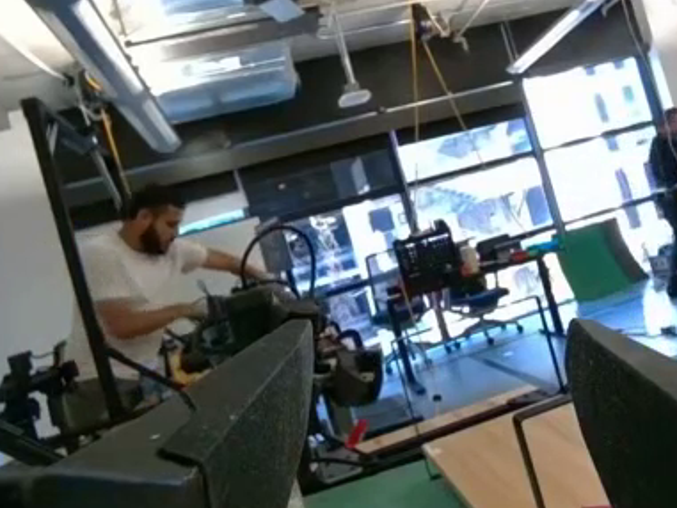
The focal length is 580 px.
Is the surface at (653, 109) set back farther from the camera than the surface at (208, 393)?
[1] No
[2] Yes
2

What's the range from the camera to the surface at (25, 39)?
[1] 1266 cm
[2] 354 cm
[3] 541 cm
[4] 828 cm
2

Determine the distance from the surface at (9, 199) to the surface at (238, 0).
[1] 109 cm
[2] 358 cm
[3] 198 cm
3

how far away is the surface at (599, 194) from the camera in this shot
[1] 2045 cm
[2] 982 cm
[3] 471 cm
3

Depth reading at the surface at (416, 263)?
[1] 389 cm
[2] 195 cm
1

What is the depth value of the surface at (238, 0)?
[1] 188 cm
[2] 343 cm
2

